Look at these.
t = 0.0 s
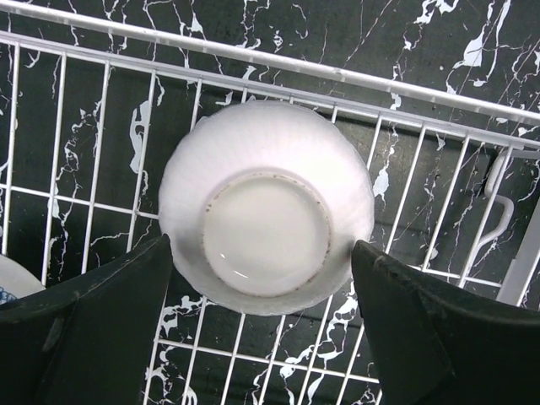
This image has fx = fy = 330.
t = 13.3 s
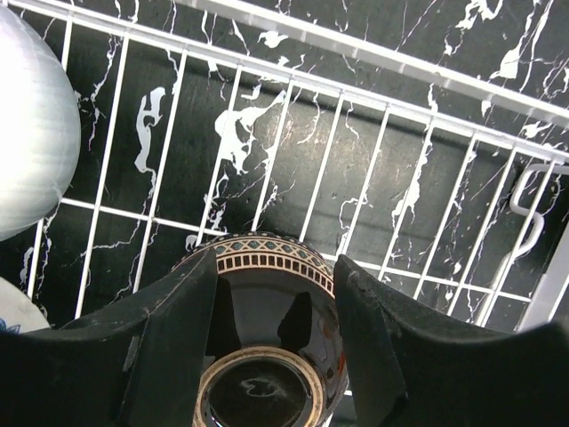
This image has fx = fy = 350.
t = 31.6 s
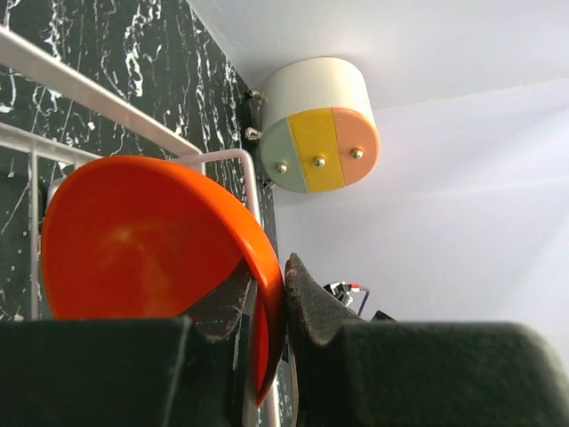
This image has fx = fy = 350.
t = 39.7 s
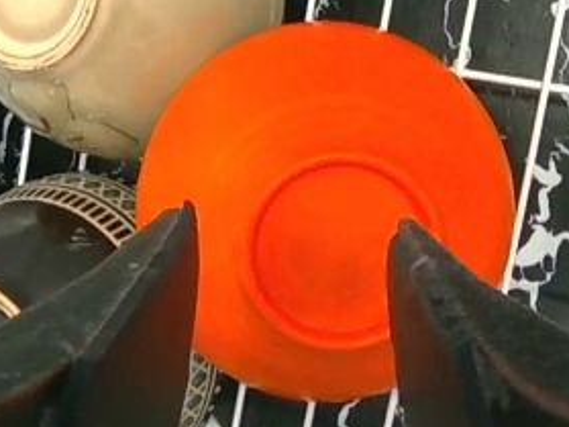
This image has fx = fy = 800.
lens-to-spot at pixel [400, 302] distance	11.9 cm
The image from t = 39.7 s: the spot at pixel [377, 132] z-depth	19.1 cm
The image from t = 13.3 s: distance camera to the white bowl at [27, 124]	13.5 cm
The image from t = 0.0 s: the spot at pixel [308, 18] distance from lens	22.0 cm
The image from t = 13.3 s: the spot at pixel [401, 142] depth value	23.1 cm
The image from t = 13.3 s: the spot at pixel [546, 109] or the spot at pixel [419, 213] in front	the spot at pixel [546, 109]
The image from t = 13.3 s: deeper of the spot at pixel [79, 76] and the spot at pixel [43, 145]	the spot at pixel [79, 76]
